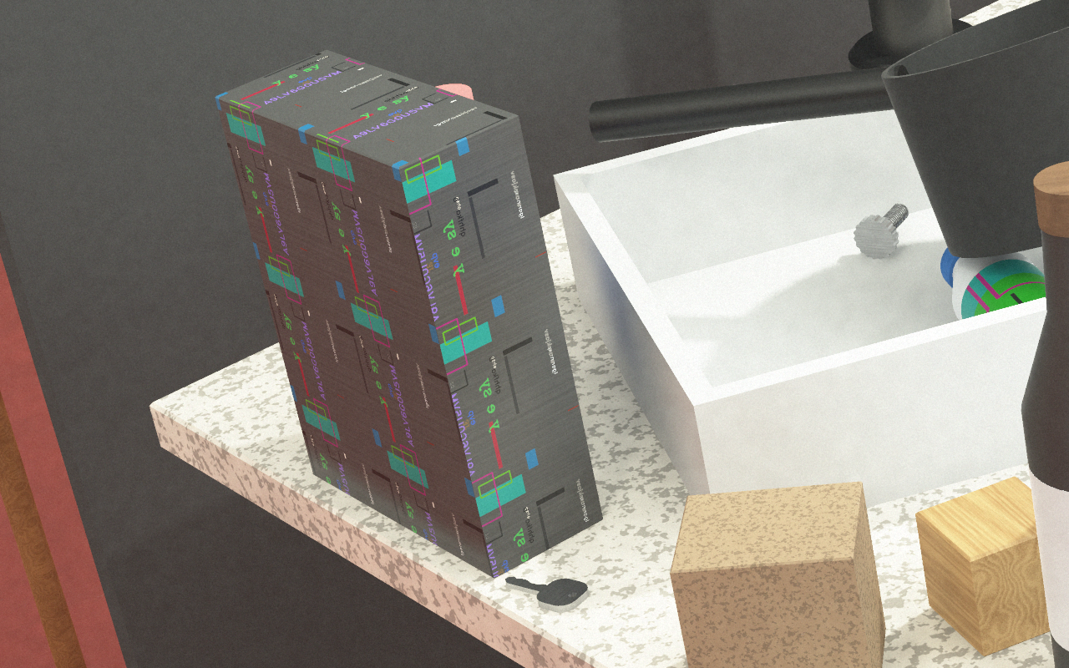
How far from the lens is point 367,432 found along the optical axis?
4.401 feet

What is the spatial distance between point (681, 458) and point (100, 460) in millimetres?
465

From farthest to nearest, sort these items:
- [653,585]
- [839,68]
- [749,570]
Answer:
[839,68], [653,585], [749,570]

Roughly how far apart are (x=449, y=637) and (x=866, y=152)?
0.49m

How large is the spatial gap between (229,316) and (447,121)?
471mm

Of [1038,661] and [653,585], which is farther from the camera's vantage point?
[653,585]

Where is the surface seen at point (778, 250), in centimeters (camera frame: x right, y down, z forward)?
(13.5, -4.6, 154.4)

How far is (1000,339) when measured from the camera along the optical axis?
4.146 feet

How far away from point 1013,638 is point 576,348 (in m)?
0.39

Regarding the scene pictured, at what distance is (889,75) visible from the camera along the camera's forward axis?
137.1 centimetres

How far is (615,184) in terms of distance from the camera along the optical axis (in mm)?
1511

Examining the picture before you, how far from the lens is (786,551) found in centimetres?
112.0

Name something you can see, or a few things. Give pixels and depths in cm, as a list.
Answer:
- box (778, 579): 111.7 cm

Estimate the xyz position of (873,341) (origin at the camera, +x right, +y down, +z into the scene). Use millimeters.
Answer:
(173, 4, 1424)

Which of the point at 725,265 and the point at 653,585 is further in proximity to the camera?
the point at 725,265

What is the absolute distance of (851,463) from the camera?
4.179ft

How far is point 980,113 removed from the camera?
1.31 metres

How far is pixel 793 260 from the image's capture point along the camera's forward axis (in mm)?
1529
